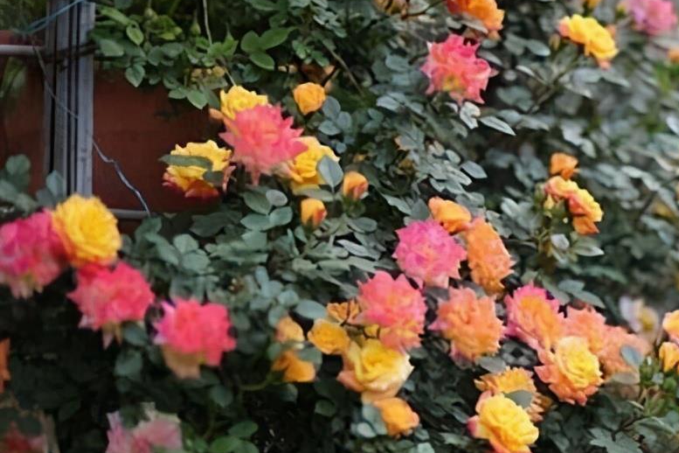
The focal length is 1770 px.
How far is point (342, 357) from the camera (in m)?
1.481
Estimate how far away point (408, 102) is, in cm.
168.4
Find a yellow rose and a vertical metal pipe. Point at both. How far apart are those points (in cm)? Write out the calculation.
Yellow rose: pixel (374, 369), depth ≈ 145.2 cm
Vertical metal pipe: pixel (84, 31), depth ≈ 159.0 cm
Difference across the image ≈ 39.5 cm
Depth difference = 159.0 - 145.2 = 13.8 cm
Straight-line distance = sqrt(difference across the image^2 + depth difference^2) = sqrt(39.5^2 + 13.8^2) = 41.8 cm
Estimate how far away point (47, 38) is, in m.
1.583
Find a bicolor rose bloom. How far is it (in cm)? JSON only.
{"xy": [263, 139], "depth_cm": 149.3}
